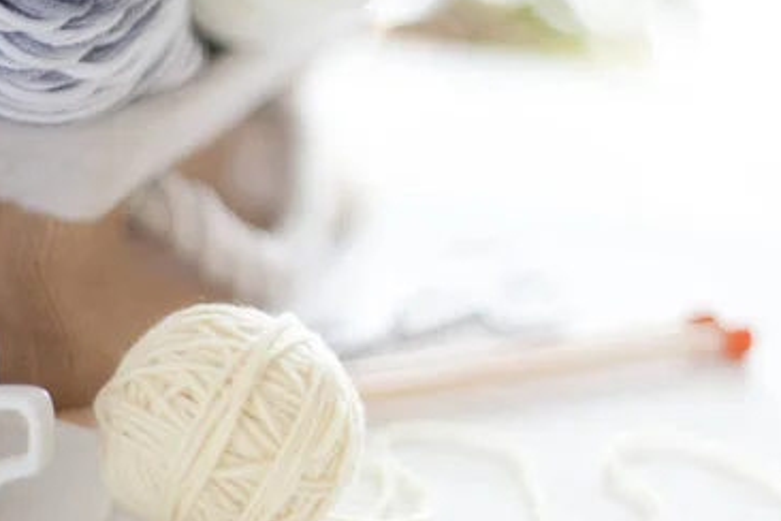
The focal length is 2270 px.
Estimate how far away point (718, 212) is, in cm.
85.4
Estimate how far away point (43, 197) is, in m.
0.629
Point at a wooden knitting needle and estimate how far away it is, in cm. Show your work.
Location: (528, 359)
Edge pixels: (60, 417), (752, 334)
Size in the image = √((752 − 60)² + (417 − 334)²) = 697 px
True size ≈ 21.8 cm
Distance from the camera = focal length × true size / size in the image = 2270 × 21.8 / 697 = 71.0 cm
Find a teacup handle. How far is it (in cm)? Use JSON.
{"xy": [37, 438], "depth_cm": 58.3}
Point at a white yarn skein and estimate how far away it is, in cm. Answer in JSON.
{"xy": [240, 438], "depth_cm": 58.0}
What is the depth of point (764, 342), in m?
0.748
